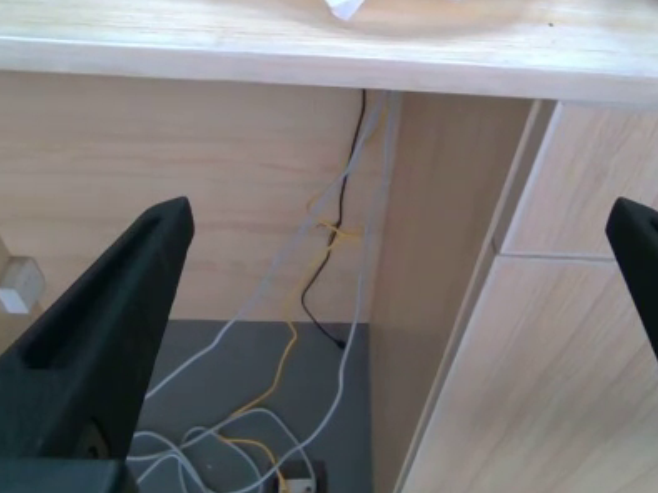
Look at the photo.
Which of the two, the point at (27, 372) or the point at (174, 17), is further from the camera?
the point at (174, 17)
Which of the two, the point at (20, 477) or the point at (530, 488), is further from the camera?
the point at (530, 488)
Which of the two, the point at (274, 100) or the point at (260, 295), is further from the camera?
the point at (260, 295)
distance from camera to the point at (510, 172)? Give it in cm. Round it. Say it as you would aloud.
thirty-seven centimetres
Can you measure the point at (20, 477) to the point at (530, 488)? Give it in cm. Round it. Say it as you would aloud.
eighty-three centimetres
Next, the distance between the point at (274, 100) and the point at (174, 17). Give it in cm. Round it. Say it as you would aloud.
fifty-two centimetres
